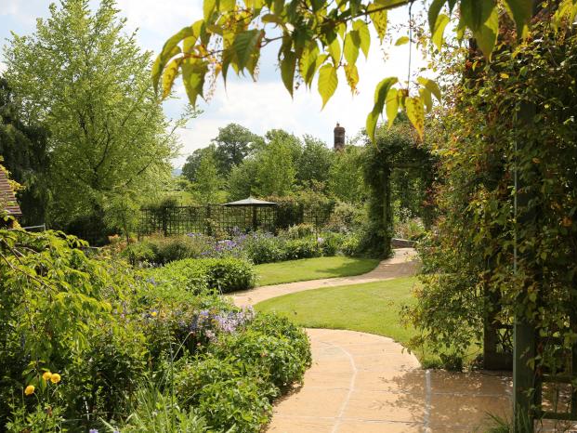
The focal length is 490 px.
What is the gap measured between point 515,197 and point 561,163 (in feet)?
1.03

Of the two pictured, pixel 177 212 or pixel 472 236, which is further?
pixel 177 212

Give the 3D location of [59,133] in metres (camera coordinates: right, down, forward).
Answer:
(-9.09, -3.31, 19.59)

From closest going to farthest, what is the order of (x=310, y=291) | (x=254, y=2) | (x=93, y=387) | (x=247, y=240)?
(x=254, y=2) < (x=93, y=387) < (x=310, y=291) < (x=247, y=240)

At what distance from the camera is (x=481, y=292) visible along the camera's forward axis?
12.9ft

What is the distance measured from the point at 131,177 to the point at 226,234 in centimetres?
682

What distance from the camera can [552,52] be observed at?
2459 millimetres

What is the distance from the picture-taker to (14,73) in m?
20.3

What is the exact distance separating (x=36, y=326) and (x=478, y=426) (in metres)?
2.71

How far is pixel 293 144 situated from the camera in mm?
41101

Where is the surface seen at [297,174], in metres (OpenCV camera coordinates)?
(0.76, -3.40, 39.12)

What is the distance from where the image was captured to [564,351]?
2405mm

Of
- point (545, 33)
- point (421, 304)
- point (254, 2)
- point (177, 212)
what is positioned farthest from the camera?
point (177, 212)

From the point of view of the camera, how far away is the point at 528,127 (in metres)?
2.44

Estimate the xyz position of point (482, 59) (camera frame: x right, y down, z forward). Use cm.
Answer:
(139, -112, 344)

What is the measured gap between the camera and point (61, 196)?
797 inches

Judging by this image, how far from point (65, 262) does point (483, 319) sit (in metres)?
3.14

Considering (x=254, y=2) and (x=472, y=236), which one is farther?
(x=472, y=236)

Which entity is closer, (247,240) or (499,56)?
(499,56)

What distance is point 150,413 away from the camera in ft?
9.11

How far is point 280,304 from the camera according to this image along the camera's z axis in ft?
26.2

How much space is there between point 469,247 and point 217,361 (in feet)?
6.85

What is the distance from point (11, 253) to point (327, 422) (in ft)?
7.74
